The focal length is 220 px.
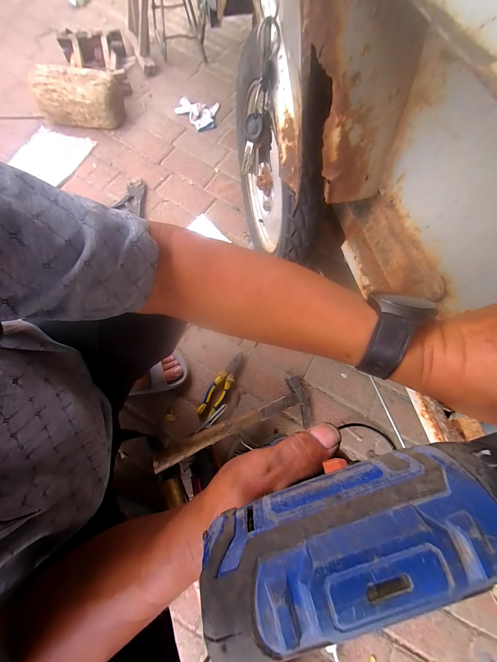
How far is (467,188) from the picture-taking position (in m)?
0.22

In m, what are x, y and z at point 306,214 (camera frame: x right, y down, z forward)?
(0.102, -0.201, 0.394)

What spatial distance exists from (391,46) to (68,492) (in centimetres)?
55.7

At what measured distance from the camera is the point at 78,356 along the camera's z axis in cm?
26.2

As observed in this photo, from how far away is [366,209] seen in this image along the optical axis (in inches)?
14.42

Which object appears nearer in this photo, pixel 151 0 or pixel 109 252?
pixel 109 252

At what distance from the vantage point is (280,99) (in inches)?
11.38

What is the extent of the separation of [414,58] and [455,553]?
40.4 cm

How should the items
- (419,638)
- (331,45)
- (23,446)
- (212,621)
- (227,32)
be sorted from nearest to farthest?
(212,621), (23,446), (331,45), (419,638), (227,32)

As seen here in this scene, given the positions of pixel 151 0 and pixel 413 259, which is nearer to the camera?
pixel 413 259

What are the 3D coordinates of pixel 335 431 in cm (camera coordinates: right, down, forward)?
(6.1, 7.0, 15.2)

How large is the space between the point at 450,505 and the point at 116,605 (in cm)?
24.1

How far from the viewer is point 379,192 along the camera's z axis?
1.054ft

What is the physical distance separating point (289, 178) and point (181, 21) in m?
1.61

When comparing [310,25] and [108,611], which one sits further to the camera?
[310,25]

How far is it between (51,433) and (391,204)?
0.48 metres

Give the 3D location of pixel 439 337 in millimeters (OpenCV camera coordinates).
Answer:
(136, 6, 158)

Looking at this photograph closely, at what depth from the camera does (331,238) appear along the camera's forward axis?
1.845ft

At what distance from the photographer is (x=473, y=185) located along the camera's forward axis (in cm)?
21.5

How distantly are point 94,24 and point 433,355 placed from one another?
207.4 centimetres

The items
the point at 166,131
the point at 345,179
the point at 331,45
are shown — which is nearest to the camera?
the point at 331,45

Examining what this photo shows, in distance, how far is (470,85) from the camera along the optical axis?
20.0 cm

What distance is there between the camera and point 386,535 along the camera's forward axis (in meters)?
0.08
